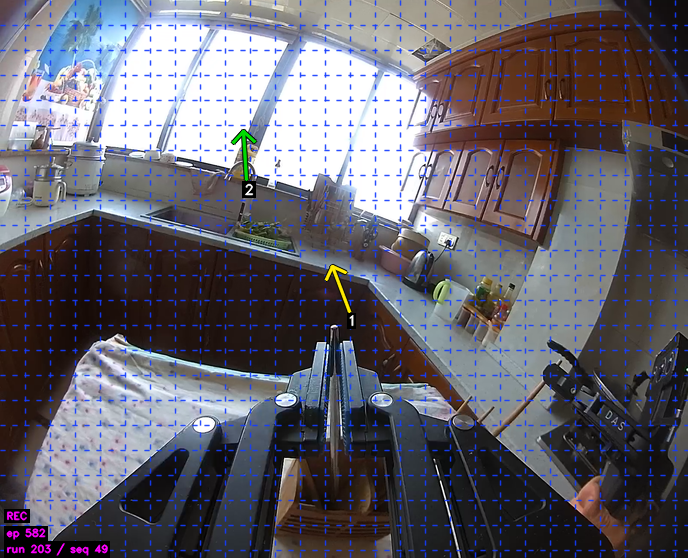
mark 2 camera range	1.5 metres
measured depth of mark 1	1.3 metres
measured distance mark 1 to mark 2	1.2 metres
